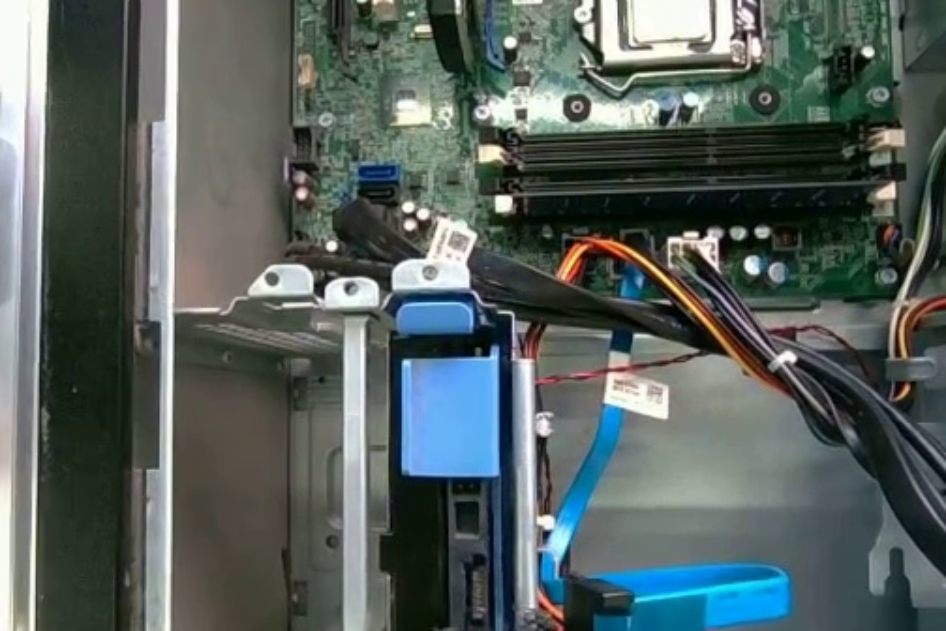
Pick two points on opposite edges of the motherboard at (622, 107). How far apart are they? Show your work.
Actual size ≈ 24.3 cm
Edges: (295, 107), (896, 107)
Apparent size = 896 - 295 = 601 px
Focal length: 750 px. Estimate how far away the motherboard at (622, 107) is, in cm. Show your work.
Distance from the camera = focal length · actual size / apparent size = 750 · 24.3 / 601 = 30.3 cm
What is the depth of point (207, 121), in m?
0.230
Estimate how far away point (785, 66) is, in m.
0.296
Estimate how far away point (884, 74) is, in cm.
29.2
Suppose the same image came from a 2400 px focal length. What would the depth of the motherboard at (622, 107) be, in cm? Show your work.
Distance from the camera = focal length · actual size / apparent size = 2400 · 24.3 / 601 = 97.0 cm
